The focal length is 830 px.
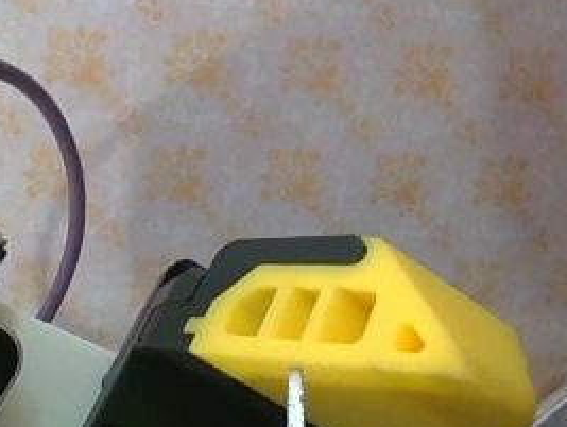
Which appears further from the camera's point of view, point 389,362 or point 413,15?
point 413,15

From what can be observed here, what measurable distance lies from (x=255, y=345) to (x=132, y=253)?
22.20 inches

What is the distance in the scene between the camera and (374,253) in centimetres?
14.2

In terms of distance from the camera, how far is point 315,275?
0.149 m

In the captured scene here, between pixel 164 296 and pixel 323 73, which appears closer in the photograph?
pixel 164 296

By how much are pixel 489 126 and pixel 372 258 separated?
1.972 feet

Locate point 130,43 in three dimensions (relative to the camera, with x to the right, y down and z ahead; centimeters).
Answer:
(-11.9, -13.3, 65.3)

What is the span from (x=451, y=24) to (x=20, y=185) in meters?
0.376

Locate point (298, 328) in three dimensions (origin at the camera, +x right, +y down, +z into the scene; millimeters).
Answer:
(3, 20, 146)

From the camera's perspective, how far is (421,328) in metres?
0.123

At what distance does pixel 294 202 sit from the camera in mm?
706

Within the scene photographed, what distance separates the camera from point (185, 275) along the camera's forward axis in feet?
0.605

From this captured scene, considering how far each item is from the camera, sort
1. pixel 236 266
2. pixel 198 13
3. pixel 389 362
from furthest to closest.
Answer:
1. pixel 198 13
2. pixel 236 266
3. pixel 389 362

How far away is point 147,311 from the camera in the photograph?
18.6 centimetres

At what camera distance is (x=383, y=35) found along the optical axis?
68.1 cm

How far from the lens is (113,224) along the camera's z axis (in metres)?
0.688

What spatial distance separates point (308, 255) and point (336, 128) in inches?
21.57

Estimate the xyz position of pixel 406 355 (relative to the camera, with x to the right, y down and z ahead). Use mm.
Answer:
(18, 21, 122)

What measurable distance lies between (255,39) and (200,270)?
1.669 ft

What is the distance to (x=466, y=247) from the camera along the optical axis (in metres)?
0.740

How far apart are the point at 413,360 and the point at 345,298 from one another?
0.078 ft

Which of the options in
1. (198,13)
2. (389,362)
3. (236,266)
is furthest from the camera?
(198,13)

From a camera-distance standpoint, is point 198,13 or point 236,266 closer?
point 236,266
